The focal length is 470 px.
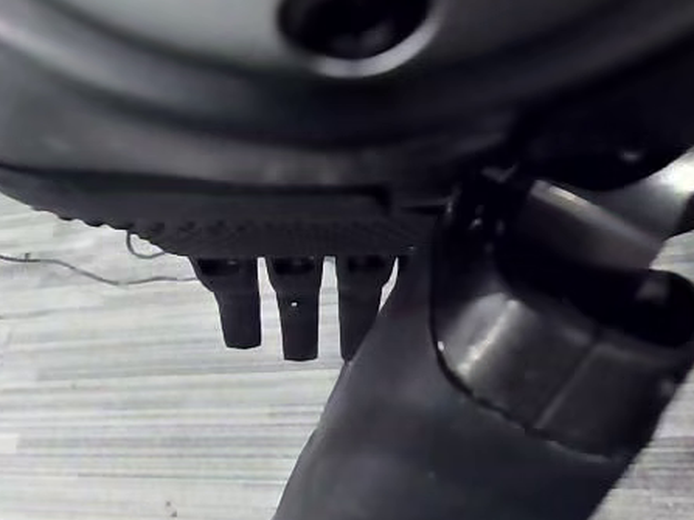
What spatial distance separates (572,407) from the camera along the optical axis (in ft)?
0.190

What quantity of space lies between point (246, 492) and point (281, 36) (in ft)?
2.183

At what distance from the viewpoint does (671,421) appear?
1.767ft

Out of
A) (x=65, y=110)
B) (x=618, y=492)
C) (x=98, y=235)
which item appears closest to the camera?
(x=65, y=110)

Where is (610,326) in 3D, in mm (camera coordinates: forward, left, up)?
(62, -36, -9)

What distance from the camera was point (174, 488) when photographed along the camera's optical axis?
2.073ft

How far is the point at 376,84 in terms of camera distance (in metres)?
0.056

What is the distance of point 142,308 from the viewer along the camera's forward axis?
31.49 inches

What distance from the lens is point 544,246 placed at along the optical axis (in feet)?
0.207

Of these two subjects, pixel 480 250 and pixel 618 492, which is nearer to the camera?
pixel 480 250

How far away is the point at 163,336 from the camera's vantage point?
2.508ft

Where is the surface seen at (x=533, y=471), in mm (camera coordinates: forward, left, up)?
(61, -26, -29)

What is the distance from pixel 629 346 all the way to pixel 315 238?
2.01 inches

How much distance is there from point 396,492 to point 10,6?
0.076 metres

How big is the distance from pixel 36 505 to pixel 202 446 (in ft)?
0.917

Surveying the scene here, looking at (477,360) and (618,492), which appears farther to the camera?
(618,492)

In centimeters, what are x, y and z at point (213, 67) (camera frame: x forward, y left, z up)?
(5.3, 1.4, 2.0)

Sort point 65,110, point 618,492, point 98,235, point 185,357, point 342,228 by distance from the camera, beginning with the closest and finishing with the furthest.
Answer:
point 65,110 < point 342,228 < point 618,492 < point 185,357 < point 98,235

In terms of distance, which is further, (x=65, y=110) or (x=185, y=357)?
(x=185, y=357)

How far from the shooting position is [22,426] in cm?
74.1

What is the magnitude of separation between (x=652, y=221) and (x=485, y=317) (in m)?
0.029

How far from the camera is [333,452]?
82mm

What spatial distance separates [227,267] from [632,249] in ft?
0.306
